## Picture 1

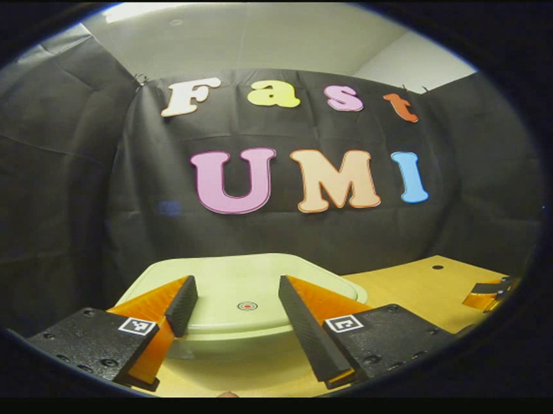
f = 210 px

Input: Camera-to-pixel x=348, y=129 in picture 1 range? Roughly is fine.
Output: around 771 millimeters
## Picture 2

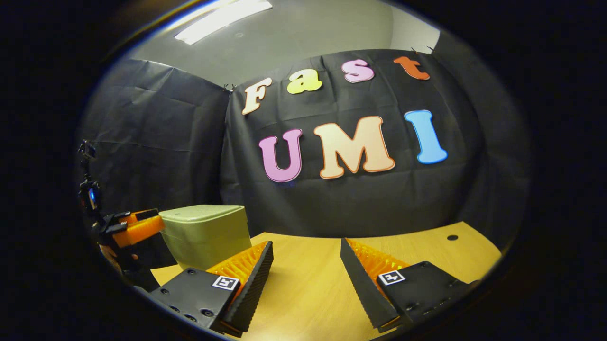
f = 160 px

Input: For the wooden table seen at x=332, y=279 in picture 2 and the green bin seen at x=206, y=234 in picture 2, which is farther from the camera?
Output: the wooden table
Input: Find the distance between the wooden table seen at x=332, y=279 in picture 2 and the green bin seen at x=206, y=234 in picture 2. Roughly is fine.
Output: around 382 millimeters
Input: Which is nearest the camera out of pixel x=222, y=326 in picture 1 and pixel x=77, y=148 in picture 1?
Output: pixel x=222, y=326 in picture 1
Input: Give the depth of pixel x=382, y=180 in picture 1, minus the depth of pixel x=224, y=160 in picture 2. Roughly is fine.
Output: -281 millimeters
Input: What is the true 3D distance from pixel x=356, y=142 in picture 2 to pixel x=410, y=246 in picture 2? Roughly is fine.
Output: around 578 millimeters
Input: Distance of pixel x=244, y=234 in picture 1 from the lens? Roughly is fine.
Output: around 726 millimeters
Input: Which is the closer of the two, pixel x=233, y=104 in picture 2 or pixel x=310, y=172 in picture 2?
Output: pixel x=310, y=172 in picture 2
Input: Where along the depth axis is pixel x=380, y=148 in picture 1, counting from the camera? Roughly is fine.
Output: around 766 millimeters
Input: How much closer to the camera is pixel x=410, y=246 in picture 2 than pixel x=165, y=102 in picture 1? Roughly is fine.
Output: 274 millimeters
